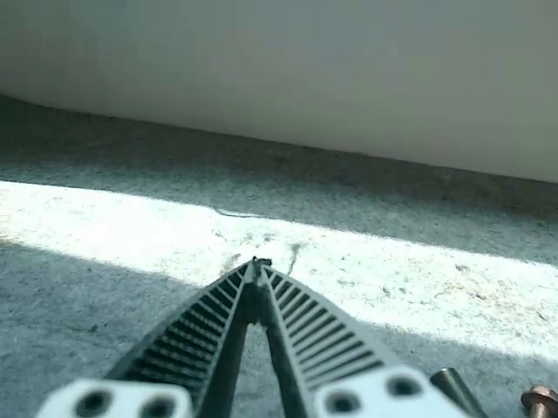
Is the surface at (169, 378) nearer the camera than the surface at (317, 61) is?
Yes.
Can you measure the surface at (504, 104) to the surface at (300, 353)? Answer in inches.
Looks like 16.6 in.
Along the viewing direction, how far away is the surface at (271, 77)? Answer in inches.
Its depth is about 17.1 in.
Which has the larger depth value, the surface at (387, 277) or the surface at (504, 104)?
The surface at (504, 104), I'd say.
Report the depth value at the surface at (321, 353). Answer in inches.
The depth is 3.5 in.
How far is the surface at (300, 353) from where the picture was taken? Answer in inches.
About 3.5 in.
